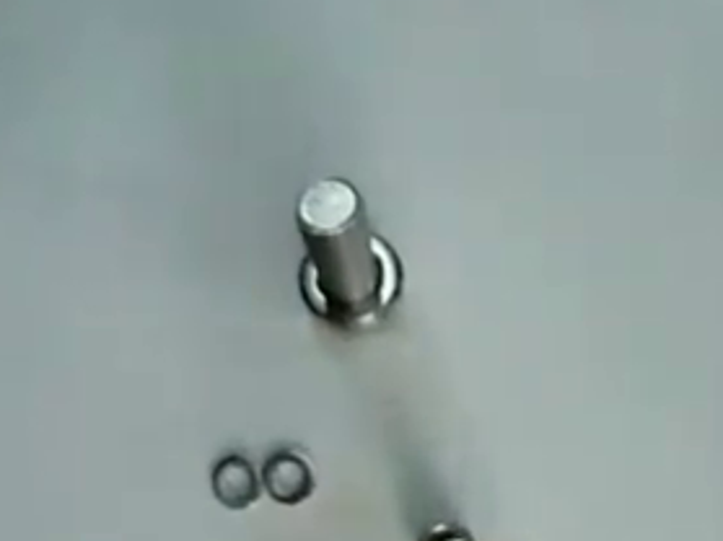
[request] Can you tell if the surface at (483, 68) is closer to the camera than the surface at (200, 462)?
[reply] no
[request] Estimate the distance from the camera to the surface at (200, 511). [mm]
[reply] 178
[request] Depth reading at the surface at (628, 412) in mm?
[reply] 177
